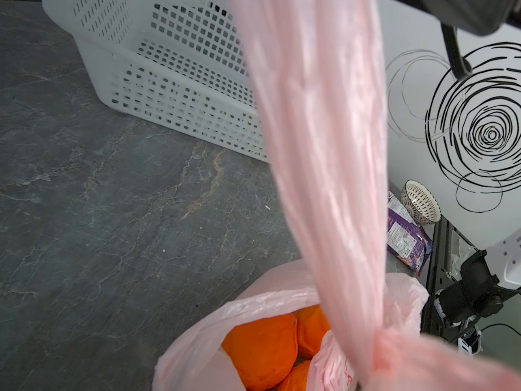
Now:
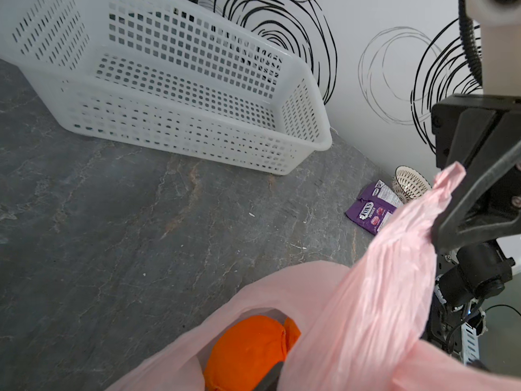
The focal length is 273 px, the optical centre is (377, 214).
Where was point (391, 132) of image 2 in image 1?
[403, 147]
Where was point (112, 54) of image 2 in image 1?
[151, 40]
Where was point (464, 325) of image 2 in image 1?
[461, 340]
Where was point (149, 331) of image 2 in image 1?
[164, 306]
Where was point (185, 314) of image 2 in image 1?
[199, 294]
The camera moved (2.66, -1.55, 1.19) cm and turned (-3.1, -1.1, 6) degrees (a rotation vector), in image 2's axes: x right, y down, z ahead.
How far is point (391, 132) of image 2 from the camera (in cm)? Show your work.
Same point in image 1: (403, 147)
Lens distortion: small
With the camera's turn undone = (403, 147) rotated by (3.1, 1.1, -6) degrees = (401, 128)
Disparity in x = 401 - 391 = 10 px
Pixels from centre = 401 - 377 = 24 px
Depth = (focal length * move right - pixels from centre * move ahead) / disparity = (273 * 2.66 - 24 * 1.19) / 10 = (726.18 - 28.56) / 10 = 697.62 / 10 = 69.8 cm
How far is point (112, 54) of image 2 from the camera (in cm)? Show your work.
Same point in image 1: (151, 40)
Lens distortion: small, but non-square pixels can throw off triangulation
Depth by eye: about 42.5 cm
